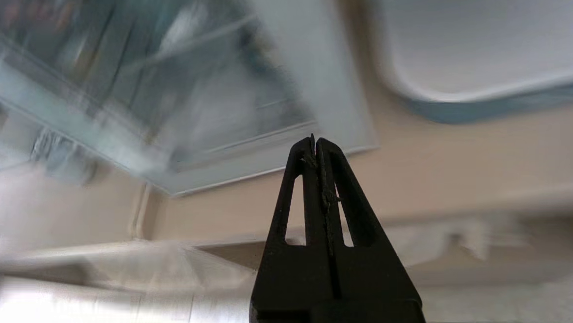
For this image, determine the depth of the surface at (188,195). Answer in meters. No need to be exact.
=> approximately 0.60m
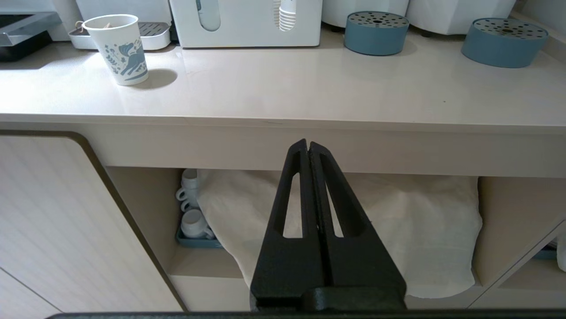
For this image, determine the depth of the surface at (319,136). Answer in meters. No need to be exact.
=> approximately 0.40m
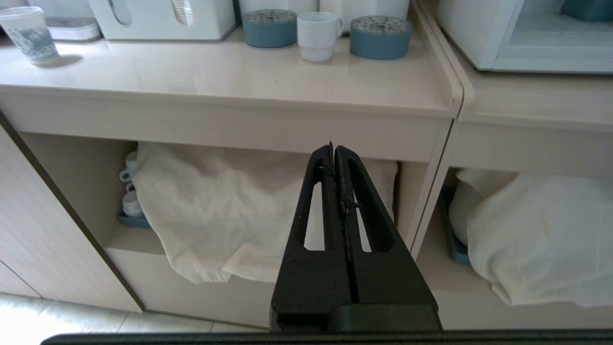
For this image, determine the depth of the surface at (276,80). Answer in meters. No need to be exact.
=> approximately 0.52m
